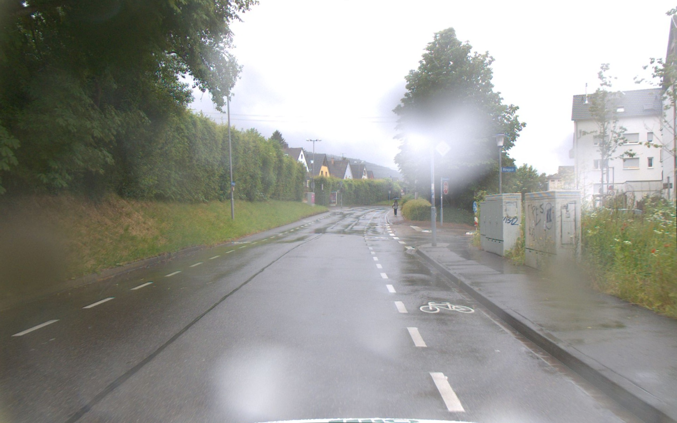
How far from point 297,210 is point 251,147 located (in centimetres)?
983

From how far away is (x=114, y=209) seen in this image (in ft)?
62.0

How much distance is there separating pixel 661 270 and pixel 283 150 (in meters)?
47.9

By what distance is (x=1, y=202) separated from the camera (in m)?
13.6

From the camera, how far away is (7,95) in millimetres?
12001

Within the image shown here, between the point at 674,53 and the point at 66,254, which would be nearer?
the point at 674,53

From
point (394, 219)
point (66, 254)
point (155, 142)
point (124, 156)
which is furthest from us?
point (394, 219)

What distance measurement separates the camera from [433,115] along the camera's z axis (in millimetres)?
41684

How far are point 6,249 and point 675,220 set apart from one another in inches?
487

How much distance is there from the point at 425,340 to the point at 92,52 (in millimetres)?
10739

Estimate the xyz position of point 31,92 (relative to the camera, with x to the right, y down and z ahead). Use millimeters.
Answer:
(-7107, -2505, 12942)

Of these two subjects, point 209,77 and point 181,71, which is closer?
point 209,77

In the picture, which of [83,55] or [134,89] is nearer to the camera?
[83,55]

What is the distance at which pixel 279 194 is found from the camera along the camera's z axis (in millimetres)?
55792

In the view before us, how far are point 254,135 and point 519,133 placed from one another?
2072 centimetres

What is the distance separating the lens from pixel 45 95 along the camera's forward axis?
11684 mm

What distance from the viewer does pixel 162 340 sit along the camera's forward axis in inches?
246

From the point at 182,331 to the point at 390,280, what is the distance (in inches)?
211

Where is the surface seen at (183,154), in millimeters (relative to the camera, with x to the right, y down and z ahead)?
(-7651, -2423, 27172)

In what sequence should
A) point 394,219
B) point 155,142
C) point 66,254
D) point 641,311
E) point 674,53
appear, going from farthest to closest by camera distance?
1. point 394,219
2. point 155,142
3. point 66,254
4. point 674,53
5. point 641,311

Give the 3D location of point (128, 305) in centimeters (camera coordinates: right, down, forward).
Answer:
(-340, 147, 899)

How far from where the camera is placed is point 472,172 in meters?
43.5

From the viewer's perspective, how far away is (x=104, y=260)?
13649 millimetres
